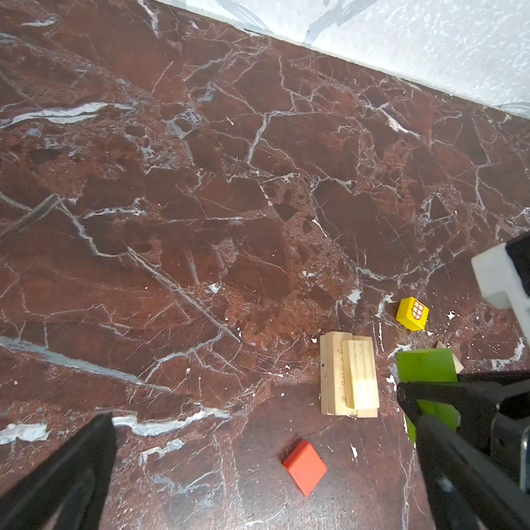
### In the wrist camera image, does the red cube at pixel (305,468) need to be moved right or left to be at the lime-green bar at pixel (425,365)? Return JSON.
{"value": "right"}

### Keeping the yellow cube at pixel (413,313) where it is, which way must the red cube at pixel (305,468) be moved to reach it, right or left? Return JSON.
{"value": "right"}

### Quick one: the red cube at pixel (305,468) narrower than 6 centimeters? Return JSON.
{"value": true}

### As the frame is displayed, does the lime-green bar at pixel (425,365) sit down or up from the red cube at pixel (305,468)? Return JSON.
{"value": "up"}

### In comparison to the lime-green bar at pixel (425,365), how is the yellow cube at pixel (413,313) placed relative to the camera: farther or closer? Return JSON.
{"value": "farther"}

### With respect to the picture, does the yellow cube at pixel (413,313) head down or up to reach the red cube at pixel (305,468)? Return JSON.
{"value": "down"}

